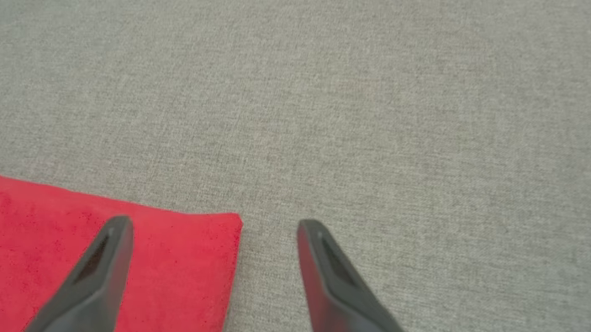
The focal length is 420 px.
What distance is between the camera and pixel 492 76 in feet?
0.87

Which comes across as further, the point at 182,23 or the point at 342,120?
the point at 182,23

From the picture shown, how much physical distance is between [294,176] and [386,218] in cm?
4.8

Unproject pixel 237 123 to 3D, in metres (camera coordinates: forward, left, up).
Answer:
(0.241, 0.034, 0.025)

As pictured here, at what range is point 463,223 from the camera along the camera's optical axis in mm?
207

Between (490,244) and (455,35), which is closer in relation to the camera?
(490,244)

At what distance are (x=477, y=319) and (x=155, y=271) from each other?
0.13m

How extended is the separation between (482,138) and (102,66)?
239 mm

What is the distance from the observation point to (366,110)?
24.8 centimetres

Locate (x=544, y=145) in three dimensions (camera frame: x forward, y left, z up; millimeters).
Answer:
(235, -121, 9)

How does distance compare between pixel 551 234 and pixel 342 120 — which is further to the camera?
pixel 342 120

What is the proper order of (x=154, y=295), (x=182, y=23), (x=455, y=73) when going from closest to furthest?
(x=154, y=295), (x=455, y=73), (x=182, y=23)

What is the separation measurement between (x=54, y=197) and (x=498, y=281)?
0.21 m

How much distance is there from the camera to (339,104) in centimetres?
25.0

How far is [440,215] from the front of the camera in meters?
0.21

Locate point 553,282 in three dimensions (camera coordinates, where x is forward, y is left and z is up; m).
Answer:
(0.193, -0.105, -0.049)

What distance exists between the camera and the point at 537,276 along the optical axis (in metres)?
0.19

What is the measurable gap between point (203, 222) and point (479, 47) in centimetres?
20.3

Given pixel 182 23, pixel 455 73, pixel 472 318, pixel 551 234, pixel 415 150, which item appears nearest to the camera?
pixel 472 318

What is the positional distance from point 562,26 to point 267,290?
25.2 centimetres

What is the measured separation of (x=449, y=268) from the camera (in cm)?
19.4

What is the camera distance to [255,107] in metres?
0.25

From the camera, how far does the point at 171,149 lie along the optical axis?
0.23m
